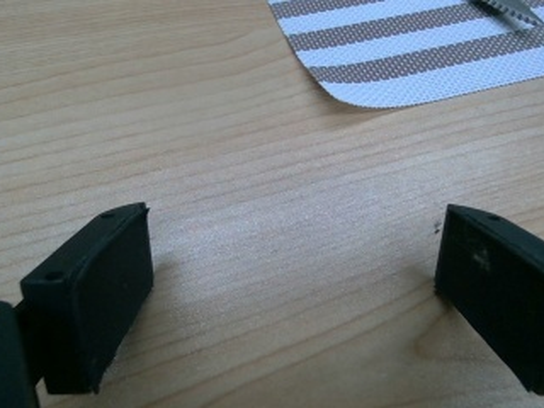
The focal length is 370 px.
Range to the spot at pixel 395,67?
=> Close to 14.4 centimeters.
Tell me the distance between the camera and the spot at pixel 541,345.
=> Approximately 6.4 centimeters.
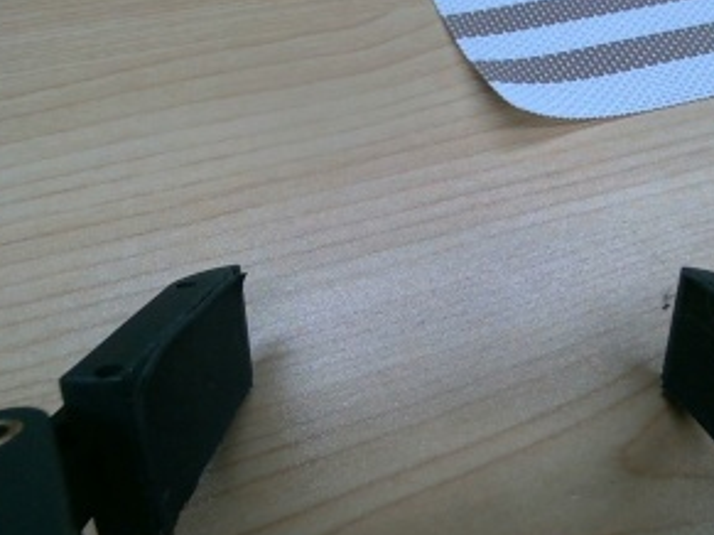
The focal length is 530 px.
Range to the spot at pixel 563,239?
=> Close to 11.4 centimeters.
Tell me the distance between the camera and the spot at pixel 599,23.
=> Approximately 14.5 centimeters.
